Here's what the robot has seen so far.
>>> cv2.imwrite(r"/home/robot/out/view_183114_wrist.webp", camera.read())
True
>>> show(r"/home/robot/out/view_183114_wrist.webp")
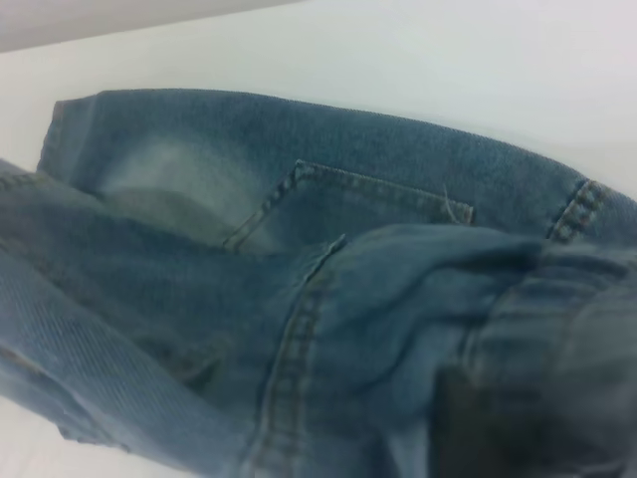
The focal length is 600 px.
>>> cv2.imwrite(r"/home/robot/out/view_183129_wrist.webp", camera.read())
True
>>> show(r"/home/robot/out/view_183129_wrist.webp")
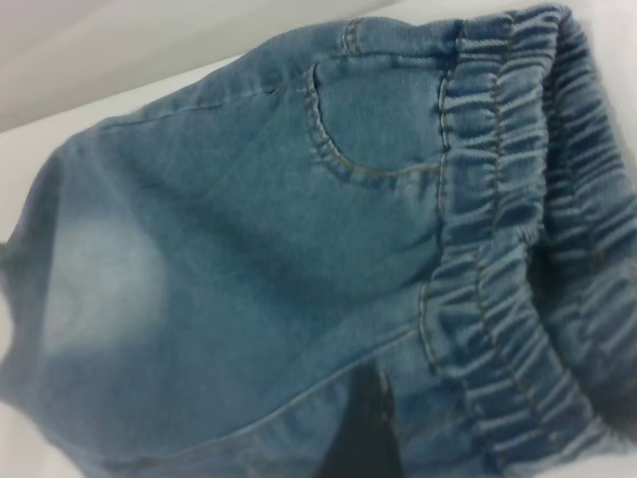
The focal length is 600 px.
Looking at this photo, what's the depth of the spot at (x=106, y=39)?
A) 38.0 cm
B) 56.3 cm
B)
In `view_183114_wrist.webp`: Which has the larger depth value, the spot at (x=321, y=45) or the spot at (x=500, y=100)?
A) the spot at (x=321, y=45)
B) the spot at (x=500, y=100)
A)
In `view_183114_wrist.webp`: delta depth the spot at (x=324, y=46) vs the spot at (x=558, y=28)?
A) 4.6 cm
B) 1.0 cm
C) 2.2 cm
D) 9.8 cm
D)
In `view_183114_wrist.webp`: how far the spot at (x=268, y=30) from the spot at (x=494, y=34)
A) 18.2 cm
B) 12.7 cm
A)
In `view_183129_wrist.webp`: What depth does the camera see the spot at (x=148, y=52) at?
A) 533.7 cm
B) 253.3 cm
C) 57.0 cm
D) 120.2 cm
C)
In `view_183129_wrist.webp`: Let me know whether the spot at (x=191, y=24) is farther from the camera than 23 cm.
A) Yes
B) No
A)
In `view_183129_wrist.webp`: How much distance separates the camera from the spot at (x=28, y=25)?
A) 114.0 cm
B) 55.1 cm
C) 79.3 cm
B)
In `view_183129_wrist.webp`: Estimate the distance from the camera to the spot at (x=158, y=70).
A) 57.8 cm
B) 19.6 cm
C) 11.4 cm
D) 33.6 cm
A)
